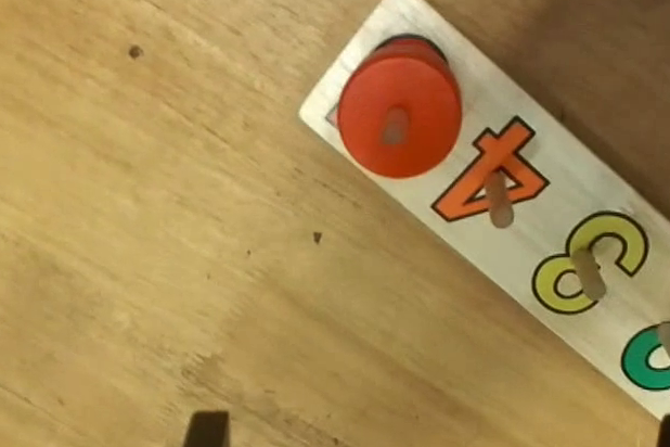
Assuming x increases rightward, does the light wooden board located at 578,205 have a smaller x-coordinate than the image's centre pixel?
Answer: no
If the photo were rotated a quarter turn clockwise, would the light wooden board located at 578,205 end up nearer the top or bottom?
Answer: bottom
